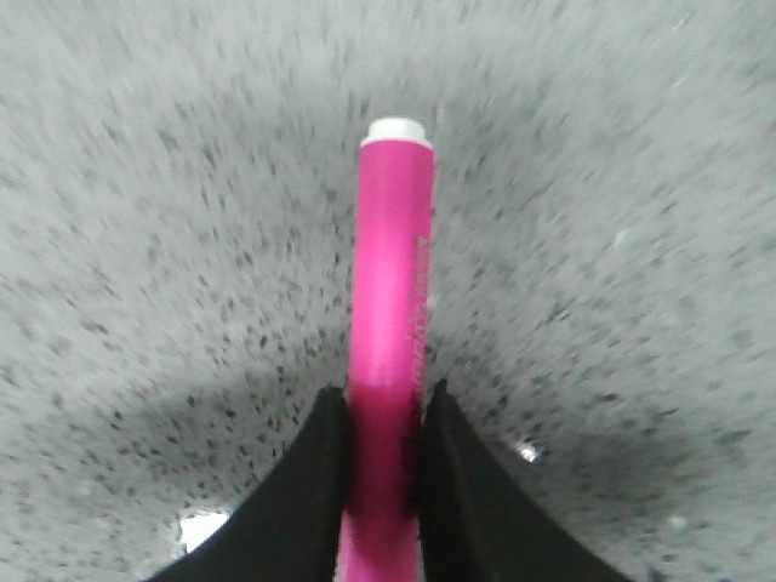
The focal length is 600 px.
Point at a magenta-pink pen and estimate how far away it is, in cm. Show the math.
Pixel: (386, 370)
Edges: (351, 348), (425, 351)
Span in the image = sqrt((425 - 351)^2 + (351 - 348)^2) = 74 px
Physical span ≈ 1.4 cm
Distance = focal length * physical span / span in the image = 600 * 1.4 / 74 = 11.4 cm
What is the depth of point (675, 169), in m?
0.157
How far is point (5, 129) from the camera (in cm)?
15.6
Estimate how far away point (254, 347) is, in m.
0.151
